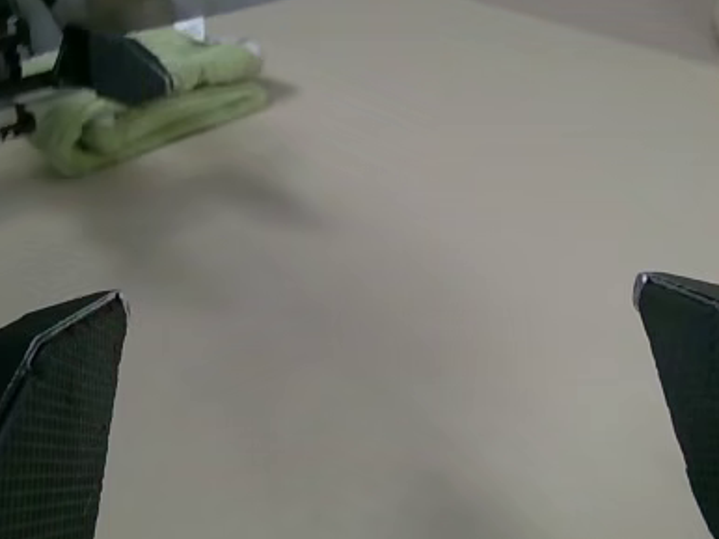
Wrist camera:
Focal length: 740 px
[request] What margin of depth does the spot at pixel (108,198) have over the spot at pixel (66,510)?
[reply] Around 34.3 cm deeper.
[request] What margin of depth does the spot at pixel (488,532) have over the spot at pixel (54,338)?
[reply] Around 13.3 cm deeper.
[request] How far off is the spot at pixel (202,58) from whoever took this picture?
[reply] Depth: 48.5 cm.
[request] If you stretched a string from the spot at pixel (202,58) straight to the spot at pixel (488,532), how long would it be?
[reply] Just about 37.7 cm.
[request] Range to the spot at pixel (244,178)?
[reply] Its depth is about 42.3 cm.
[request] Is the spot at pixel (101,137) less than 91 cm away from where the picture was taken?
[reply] Yes
